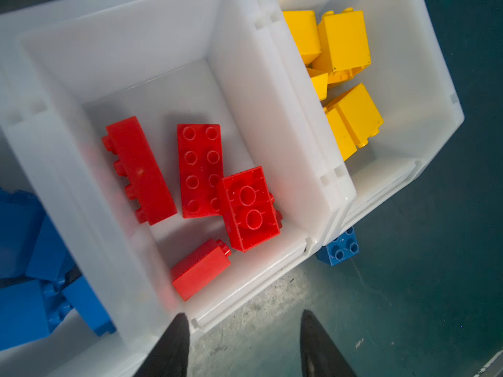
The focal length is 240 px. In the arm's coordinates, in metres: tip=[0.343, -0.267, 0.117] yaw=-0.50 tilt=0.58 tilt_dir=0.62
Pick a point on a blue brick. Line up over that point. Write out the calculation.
Blue brick: at (341, 248)
Spot straight below the gripper: (211, 260)
Gap right in the picture ≈ 0.118 m
Gap up in the picture ≈ -0.003 m
Picture right, in the arm's axes = (cos(yaw), sin(yaw)) = (cos(-0.50), sin(-0.50)) = (0.878, -0.479)
Picture up, in the arm's axes = (-sin(yaw), cos(yaw)) = (0.479, 0.878)
Move = gap right * picture right + gap up * picture up = 0.118 * (0.878, -0.479) + (-0.003) * (0.479, 0.878) = (0.102, -0.059) m
Goal = tip + move = (0.343, -0.267) + (0.102, -0.059) = (0.445, -0.326) m
Distance to move = sqrt(0.102^2 + (-0.059)^2) = 0.118 m
Lined up already (within 0.02 m)? 0.118 >= 0.02, so no
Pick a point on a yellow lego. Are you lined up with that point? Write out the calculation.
Yellow lego: at (301, 20)
Spot straight below the gripper: (211, 260)
Gap right in the picture ≈ 0.066 m
Gap up in the picture ≈ 0.166 m
Picture right, in the arm's axes = (cos(yaw), sin(yaw)) = (cos(-0.50), sin(-0.50)) = (0.878, -0.479)
Picture up, in the arm's axes = (-sin(yaw), cos(yaw)) = (0.479, 0.878)
Move = gap right * picture right + gap up * picture up = 0.066 * (0.878, -0.479) + 0.166 * (0.479, 0.878) = (0.137, 0.114) m
Goal = tip + move = (0.343, -0.267) + (0.137, 0.114) = (0.480, -0.153) m
Distance to move = sqrt(0.137^2 + 0.114^2) = 0.178 m
Lined up (within 0.02 m)? 0.178 >= 0.02, so no
